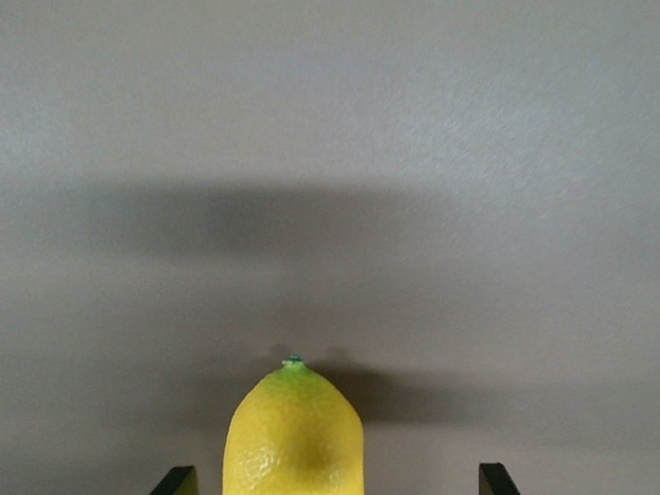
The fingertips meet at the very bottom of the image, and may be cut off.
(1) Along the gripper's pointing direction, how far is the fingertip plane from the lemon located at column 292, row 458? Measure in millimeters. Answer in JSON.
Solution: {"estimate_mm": 10}
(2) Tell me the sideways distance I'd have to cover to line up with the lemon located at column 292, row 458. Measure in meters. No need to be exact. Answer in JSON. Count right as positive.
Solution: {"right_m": -0.02}
